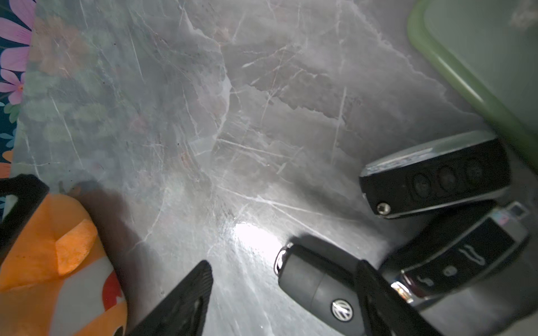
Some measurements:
> what is distance of the car key at (x=316, y=282) to the camera
[1] 82 millimetres
[2] 125 millimetres
[3] 53 millimetres
[4] 35 millimetres
2
> The car key at (x=316, y=282), left of the hand or right of it?
[1] left
[2] right
2
> In the gripper frame, how far must I translate up or down so I'm aligned with the car key at (x=316, y=282)?
[1] down: 34 millimetres
[2] up: 34 millimetres
1
